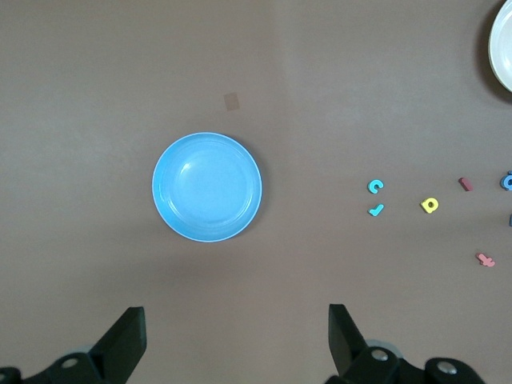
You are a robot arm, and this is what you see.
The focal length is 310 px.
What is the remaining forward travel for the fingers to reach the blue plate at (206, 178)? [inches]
16.4 inches
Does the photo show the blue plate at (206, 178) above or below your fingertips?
above
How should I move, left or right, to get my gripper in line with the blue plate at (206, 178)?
left
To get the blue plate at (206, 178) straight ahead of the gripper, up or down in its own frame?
up
